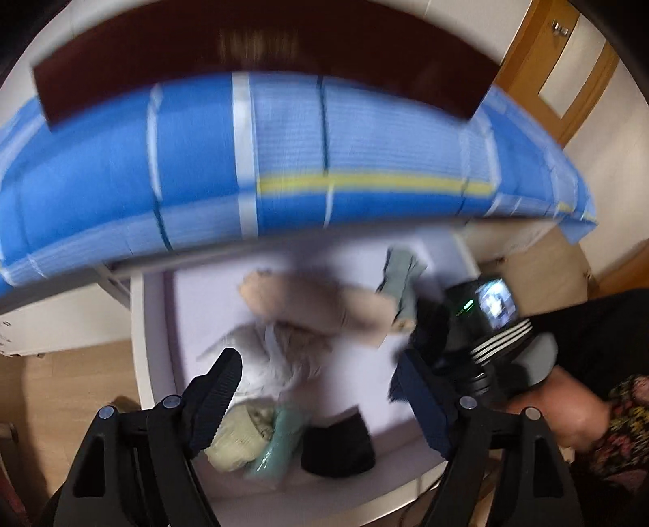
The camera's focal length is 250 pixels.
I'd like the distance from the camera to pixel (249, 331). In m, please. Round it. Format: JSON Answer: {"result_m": 0.27}
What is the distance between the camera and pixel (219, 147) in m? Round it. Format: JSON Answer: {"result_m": 0.09}
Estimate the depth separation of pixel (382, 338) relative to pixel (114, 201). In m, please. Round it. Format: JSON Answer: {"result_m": 0.21}
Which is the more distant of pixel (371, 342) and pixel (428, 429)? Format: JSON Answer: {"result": "pixel (371, 342)"}
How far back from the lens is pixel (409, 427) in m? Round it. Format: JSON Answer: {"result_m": 0.26}
